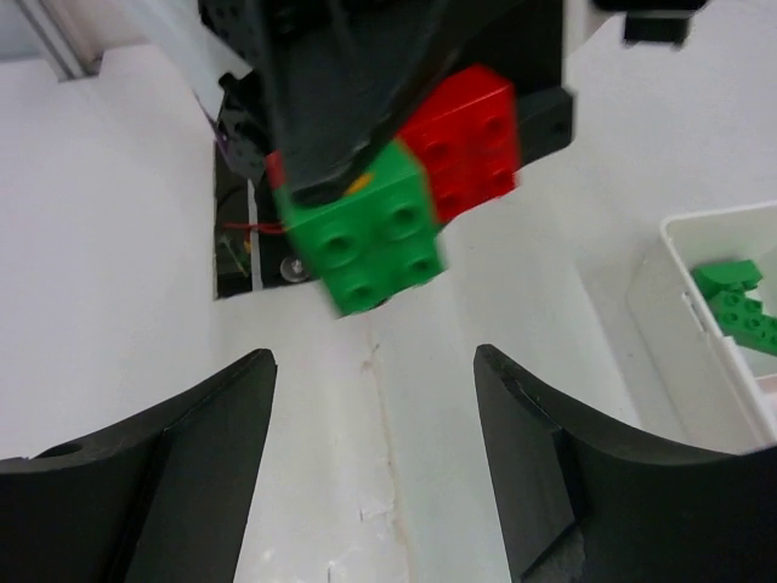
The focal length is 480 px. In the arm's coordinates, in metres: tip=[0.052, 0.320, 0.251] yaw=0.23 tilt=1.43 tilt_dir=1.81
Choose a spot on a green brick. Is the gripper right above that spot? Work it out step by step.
Green brick: at (366, 237)
Going straight down, the gripper lands at: (374, 357)
Gap right in the picture ≈ 0.002 m
Gap up in the picture ≈ 0.007 m
Picture right, in the arm's axes = (cos(yaw), sin(yaw)) = (cos(0.23), sin(0.23)) = (0.974, 0.228)
Picture up, in the arm's axes = (-sin(yaw), cos(yaw)) = (-0.228, 0.974)
Move = gap right · picture right + gap up · picture up = 0.002 · (0.974, 0.228) + 0.007 · (-0.228, 0.974) = (0.000, 0.007) m
Goal = tip + move = (0.052, 0.320) + (0.000, 0.007) = (0.052, 0.327) m
Length of the move = √(0.000² + 0.007²) = 0.007 m
Lined up (within 0.02 m)? 0.007 < 0.02, so yes
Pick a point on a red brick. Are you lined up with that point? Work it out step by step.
Red brick: at (468, 135)
Going straight down, the gripper lands at: (374, 357)
Gap right in the picture ≈ 0.027 m
Gap up in the picture ≈ 0.038 m
Picture right, in the arm's axes = (cos(yaw), sin(yaw)) = (cos(0.23), sin(0.23)) = (0.974, 0.228)
Picture up, in the arm's axes = (-sin(yaw), cos(yaw)) = (-0.228, 0.974)
Move = gap right · picture right + gap up · picture up = 0.027 · (0.974, 0.228) + 0.038 · (-0.228, 0.974) = (0.018, 0.043) m
Goal = tip + move = (0.052, 0.320) + (0.018, 0.043) = (0.070, 0.363) m
Length of the move = √(0.018² + 0.043²) = 0.047 m
Lined up (within 0.02 m)? 0.047 ≥ 0.02, so no
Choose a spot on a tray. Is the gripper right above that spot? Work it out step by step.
Tray: at (687, 335)
Going straight down, the gripper lands at: (374, 357)
Gap right in the picture ≈ 0.210 m
Gap up in the picture ≈ 0.089 m
Picture right, in the arm's axes = (cos(yaw), sin(yaw)) = (cos(0.23), sin(0.23)) = (0.974, 0.228)
Picture up, in the arm's axes = (-sin(yaw), cos(yaw)) = (-0.228, 0.974)
Move = gap right · picture right + gap up · picture up = 0.210 · (0.974, 0.228) + 0.089 · (-0.228, 0.974) = (0.184, 0.135) m
Goal = tip + move = (0.052, 0.320) + (0.184, 0.135) = (0.236, 0.455) m
Length of the move = √(0.184² + 0.135²) = 0.228 m
Lined up (within 0.02 m)? 0.228 ≥ 0.02, so no
